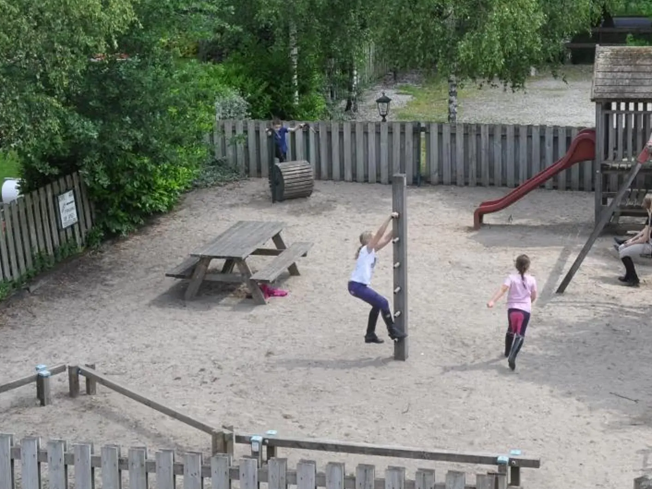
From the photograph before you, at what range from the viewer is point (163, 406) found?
531 inches

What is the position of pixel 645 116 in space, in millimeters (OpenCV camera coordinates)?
(4971, -1987, 21959)

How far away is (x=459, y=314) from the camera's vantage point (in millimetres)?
18020

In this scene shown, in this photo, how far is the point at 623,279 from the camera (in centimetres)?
1929

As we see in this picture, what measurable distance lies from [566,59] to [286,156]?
1766 cm

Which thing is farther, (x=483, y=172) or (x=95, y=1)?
(x=483, y=172)

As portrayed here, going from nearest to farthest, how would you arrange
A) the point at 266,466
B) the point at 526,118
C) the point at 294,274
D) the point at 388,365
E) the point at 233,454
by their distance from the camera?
the point at 266,466 → the point at 233,454 → the point at 388,365 → the point at 294,274 → the point at 526,118

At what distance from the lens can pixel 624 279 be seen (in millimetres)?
19256

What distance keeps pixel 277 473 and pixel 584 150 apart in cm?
1373

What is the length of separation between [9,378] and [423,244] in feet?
24.5

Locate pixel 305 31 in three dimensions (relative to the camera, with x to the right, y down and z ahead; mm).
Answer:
(-412, -4272, 28465)

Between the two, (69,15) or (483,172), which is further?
(483,172)

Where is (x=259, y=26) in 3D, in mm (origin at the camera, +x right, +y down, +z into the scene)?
(-1366, -4466, 29078)

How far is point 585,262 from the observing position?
20.3m

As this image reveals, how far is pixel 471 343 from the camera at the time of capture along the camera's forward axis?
16.9 metres

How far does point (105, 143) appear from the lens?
1983 cm

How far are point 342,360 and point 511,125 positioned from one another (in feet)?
32.9

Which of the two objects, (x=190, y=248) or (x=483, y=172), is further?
(x=483, y=172)

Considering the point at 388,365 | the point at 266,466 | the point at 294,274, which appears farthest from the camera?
the point at 294,274

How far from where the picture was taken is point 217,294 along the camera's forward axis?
19.1 metres

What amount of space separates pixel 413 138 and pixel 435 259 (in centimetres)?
560

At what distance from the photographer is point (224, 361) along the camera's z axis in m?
16.5

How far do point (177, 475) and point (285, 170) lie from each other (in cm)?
1264
